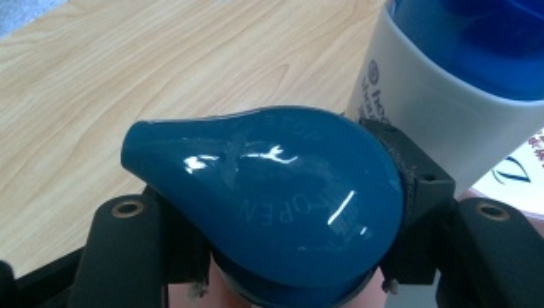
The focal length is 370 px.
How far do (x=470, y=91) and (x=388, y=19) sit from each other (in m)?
0.033

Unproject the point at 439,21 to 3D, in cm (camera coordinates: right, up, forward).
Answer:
(3.5, 2.8, 7.7)

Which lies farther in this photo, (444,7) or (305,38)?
(305,38)

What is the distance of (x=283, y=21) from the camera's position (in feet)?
0.963

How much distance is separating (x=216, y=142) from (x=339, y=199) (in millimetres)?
27

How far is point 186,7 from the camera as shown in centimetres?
29.8

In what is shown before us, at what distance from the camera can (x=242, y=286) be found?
0.267 feet

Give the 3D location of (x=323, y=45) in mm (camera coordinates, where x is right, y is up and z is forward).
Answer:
(39, 84, 282)

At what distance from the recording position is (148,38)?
28.1 cm

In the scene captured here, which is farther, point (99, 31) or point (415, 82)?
point (99, 31)

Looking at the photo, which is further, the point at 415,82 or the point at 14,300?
the point at 415,82

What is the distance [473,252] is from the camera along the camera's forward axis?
6.6 cm

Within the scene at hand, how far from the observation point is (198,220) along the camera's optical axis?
2.96 inches

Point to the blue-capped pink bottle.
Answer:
[274, 196]

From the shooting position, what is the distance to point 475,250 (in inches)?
2.60

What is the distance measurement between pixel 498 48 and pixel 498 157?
3.5 cm

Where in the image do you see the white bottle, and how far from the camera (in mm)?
(437, 116), 88 mm

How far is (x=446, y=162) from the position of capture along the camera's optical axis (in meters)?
0.082

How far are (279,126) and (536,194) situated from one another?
4.99 inches
